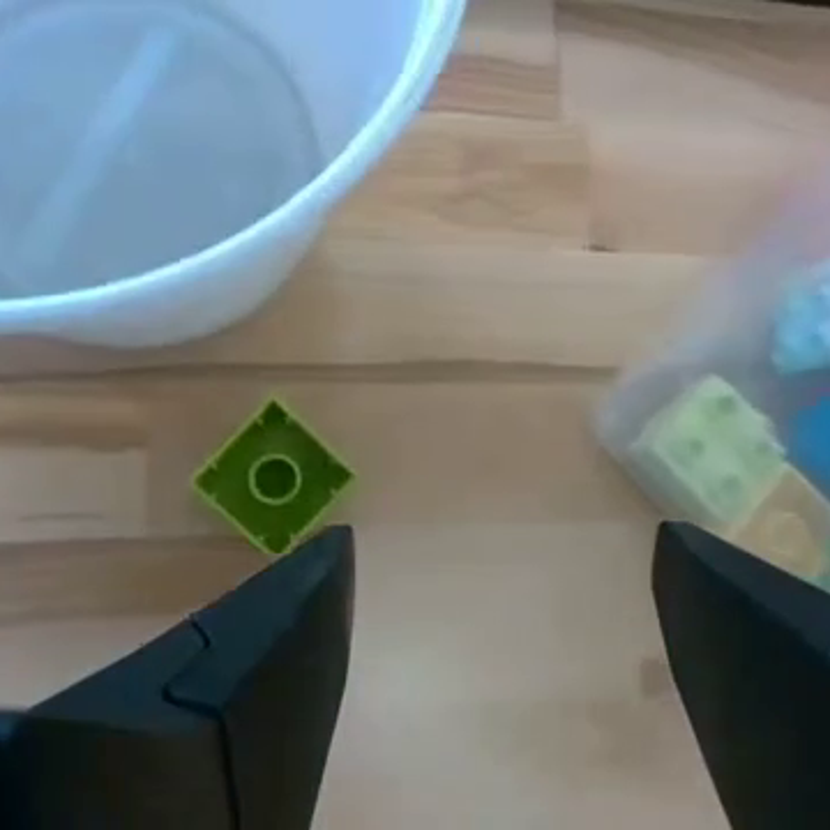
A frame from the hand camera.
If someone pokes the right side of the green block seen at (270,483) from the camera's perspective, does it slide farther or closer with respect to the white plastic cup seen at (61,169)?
closer
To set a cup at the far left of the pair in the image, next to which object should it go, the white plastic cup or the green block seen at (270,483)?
the white plastic cup
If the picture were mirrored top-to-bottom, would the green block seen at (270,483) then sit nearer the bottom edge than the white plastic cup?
no
